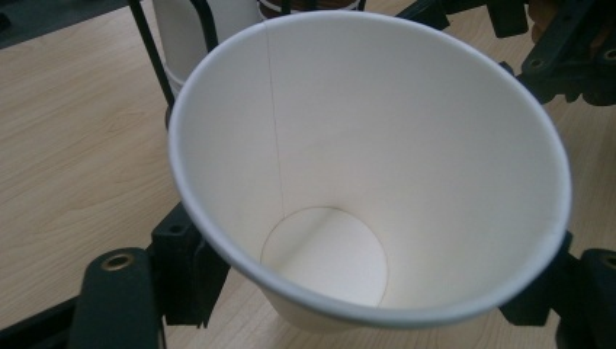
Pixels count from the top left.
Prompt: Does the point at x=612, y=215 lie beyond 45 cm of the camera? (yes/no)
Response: no

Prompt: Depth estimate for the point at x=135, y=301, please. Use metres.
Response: 0.055 m

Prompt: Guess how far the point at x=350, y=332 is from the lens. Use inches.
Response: 6.7 in

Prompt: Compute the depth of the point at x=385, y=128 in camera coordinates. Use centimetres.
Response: 9.5 cm

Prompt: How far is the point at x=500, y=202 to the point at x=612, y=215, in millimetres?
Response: 234 mm

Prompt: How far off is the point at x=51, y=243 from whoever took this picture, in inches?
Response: 7.6 in

